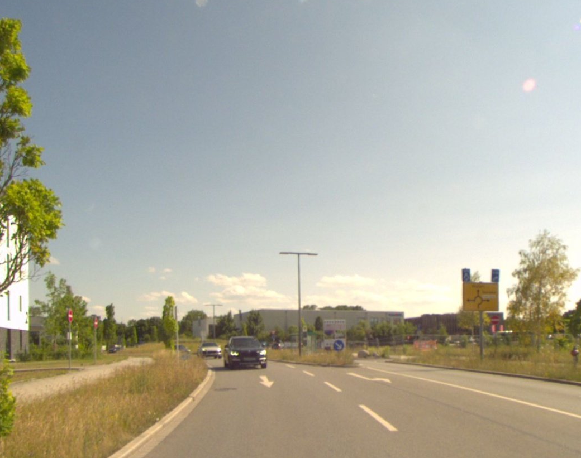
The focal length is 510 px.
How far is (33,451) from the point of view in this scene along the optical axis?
19.2 feet

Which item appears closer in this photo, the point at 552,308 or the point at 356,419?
the point at 356,419

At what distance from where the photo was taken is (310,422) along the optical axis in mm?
9083

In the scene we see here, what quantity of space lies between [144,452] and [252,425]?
241cm

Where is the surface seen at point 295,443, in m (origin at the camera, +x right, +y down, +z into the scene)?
(0.08, 3.27, 7.34)

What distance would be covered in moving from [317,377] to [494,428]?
1132 centimetres

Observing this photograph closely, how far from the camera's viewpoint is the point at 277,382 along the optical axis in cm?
1732

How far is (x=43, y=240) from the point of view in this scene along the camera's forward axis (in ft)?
21.9

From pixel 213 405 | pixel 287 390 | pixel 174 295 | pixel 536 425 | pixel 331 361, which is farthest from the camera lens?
pixel 174 295

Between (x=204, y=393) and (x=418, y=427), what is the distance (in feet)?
26.5

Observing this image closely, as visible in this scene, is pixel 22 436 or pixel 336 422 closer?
pixel 22 436

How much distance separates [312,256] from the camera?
3393cm

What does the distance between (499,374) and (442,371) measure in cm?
292

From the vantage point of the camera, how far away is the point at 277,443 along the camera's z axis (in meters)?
7.42

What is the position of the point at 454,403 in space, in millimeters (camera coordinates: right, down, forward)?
(3758, 3924, 10813)

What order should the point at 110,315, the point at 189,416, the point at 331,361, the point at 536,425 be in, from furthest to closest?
the point at 110,315 > the point at 331,361 > the point at 189,416 > the point at 536,425

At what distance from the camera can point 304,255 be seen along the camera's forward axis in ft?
110

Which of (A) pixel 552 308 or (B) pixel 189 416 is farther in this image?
(A) pixel 552 308

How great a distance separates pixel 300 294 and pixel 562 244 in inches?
652

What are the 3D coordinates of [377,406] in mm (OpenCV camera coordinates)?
(1975, 3929, 10740)

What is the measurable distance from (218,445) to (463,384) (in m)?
10.7

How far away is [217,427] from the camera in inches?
354

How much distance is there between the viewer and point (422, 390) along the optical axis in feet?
44.8
